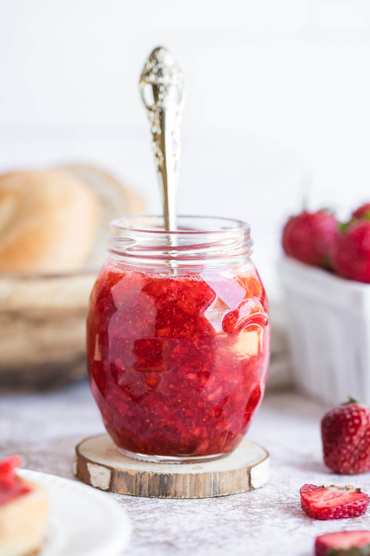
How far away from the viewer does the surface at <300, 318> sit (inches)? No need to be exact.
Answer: Maybe 24 inches.
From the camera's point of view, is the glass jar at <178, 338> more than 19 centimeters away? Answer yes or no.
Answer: Yes.
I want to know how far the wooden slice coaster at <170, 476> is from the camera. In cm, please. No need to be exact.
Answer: It's about 43 centimeters away.
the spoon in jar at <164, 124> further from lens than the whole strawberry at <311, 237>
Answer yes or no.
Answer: No.
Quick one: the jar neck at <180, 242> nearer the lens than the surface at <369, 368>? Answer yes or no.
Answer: Yes.
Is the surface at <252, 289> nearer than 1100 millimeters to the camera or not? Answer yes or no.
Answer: Yes.
